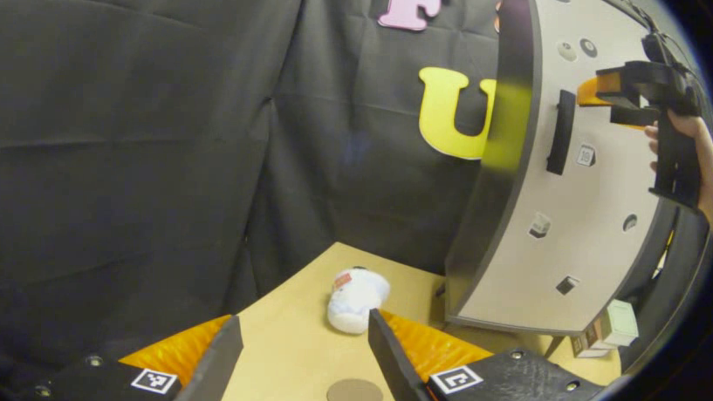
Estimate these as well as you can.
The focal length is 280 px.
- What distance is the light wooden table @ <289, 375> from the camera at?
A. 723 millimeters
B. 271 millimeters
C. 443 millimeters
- C.
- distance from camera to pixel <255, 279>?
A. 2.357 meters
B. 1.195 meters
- B.
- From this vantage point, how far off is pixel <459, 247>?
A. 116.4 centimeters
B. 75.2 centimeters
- B.
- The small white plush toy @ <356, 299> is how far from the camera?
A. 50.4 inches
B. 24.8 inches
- B.
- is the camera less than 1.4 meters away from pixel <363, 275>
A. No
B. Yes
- B.
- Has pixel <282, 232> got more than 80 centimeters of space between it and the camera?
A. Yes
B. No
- A.
